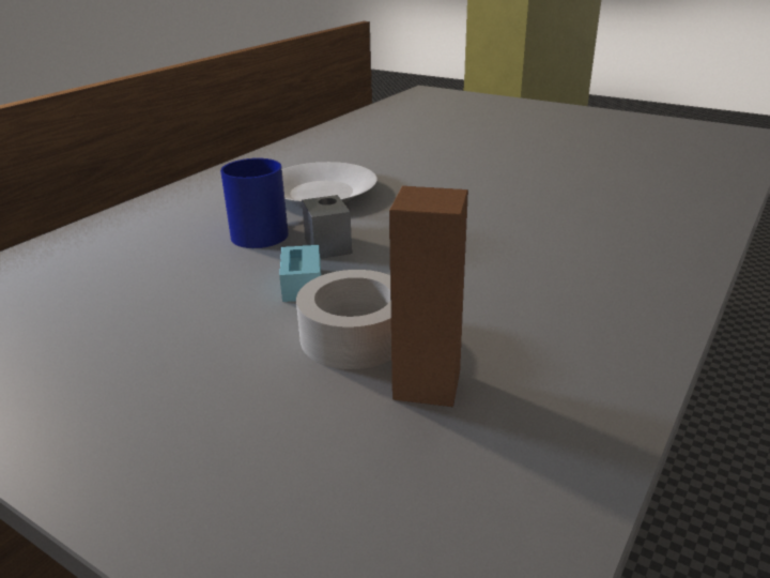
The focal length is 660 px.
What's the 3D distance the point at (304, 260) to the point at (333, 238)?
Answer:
3.2 inches
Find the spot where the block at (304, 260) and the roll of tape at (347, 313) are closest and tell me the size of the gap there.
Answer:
1.2 inches
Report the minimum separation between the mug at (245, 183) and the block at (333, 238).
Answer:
1.0 inches
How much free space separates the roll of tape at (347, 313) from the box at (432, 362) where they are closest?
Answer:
0.6 inches
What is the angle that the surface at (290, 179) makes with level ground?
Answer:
28 degrees
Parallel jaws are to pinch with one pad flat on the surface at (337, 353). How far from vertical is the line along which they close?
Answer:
90 degrees
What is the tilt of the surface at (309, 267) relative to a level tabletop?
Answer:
0 degrees
